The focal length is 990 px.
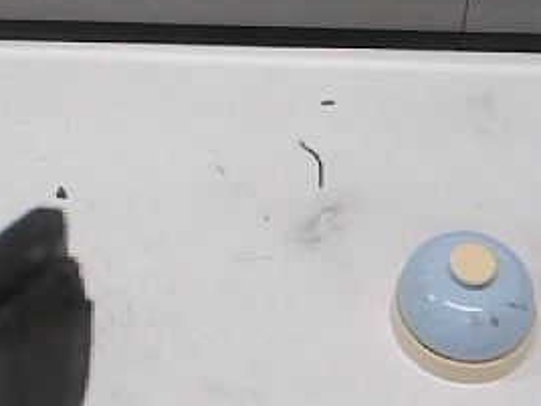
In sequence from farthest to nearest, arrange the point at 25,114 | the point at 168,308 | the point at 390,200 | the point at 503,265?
1. the point at 25,114
2. the point at 390,200
3. the point at 168,308
4. the point at 503,265

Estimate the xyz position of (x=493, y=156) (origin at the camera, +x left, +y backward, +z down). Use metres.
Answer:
(-0.117, -0.513, -0.023)

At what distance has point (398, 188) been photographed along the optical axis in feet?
1.637

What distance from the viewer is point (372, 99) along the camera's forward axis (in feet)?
1.770

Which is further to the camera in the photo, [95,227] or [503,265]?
[95,227]

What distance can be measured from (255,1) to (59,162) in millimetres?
139

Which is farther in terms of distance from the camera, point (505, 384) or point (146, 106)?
point (146, 106)

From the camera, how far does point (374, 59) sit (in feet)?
1.841

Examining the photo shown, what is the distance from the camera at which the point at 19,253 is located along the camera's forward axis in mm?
103

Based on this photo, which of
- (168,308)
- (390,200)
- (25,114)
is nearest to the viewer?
(168,308)

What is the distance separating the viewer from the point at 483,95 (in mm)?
541

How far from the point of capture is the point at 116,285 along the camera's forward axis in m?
0.463

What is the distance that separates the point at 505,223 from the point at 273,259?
0.378 ft

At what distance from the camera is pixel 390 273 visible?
0.467m

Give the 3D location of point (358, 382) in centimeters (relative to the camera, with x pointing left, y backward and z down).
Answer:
(-3.7, -43.2, 7.5)

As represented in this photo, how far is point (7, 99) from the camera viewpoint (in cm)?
54.0

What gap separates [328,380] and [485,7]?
239 mm

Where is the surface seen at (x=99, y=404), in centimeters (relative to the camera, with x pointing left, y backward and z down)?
(6.8, -42.6, 8.0)

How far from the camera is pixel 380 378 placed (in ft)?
1.422

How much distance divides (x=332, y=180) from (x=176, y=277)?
9.3cm

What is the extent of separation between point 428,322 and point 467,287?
0.070 ft

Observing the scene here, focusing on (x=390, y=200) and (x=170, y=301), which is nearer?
(x=170, y=301)

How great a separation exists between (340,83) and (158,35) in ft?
0.363
